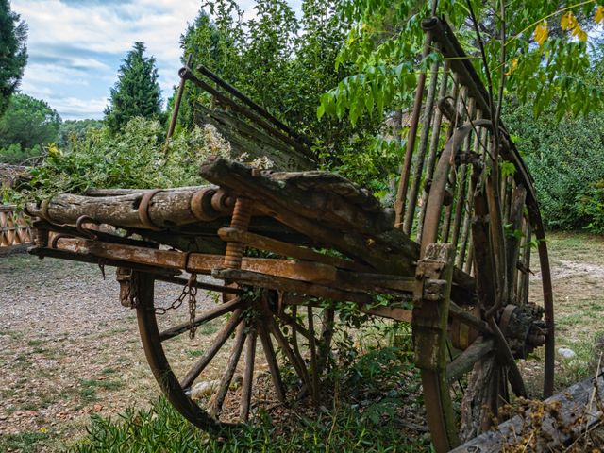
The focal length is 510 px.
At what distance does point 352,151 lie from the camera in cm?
460

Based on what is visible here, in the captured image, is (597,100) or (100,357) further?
(100,357)

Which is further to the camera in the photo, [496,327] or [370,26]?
[370,26]

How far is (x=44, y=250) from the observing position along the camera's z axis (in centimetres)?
268

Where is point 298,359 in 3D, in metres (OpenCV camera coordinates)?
(-0.02, 0.99, 3.85)

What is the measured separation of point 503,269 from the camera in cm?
287

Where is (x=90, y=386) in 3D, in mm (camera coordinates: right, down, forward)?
(-2008, 1516, 4879)

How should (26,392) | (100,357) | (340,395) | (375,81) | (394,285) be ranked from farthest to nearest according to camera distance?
(100,357) → (26,392) → (340,395) → (375,81) → (394,285)

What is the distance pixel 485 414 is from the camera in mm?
2945

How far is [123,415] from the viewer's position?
12.7 ft

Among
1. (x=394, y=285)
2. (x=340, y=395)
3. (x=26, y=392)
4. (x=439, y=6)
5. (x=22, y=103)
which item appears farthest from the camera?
(x=22, y=103)

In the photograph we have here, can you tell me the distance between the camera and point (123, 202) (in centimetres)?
205

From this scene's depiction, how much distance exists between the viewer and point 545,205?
12.0 meters

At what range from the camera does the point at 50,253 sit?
2.71 meters

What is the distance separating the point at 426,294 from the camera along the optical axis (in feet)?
6.35

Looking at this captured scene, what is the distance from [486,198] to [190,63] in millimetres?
2457

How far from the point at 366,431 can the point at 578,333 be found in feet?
12.1

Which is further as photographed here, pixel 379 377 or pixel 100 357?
pixel 100 357

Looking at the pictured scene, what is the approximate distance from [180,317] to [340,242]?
5.61 metres

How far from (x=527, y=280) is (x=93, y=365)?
14.2ft

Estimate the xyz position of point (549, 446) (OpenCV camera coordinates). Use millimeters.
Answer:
(878, 781, 1825)

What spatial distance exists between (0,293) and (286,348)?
6.38 m

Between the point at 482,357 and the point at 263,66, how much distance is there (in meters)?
3.81
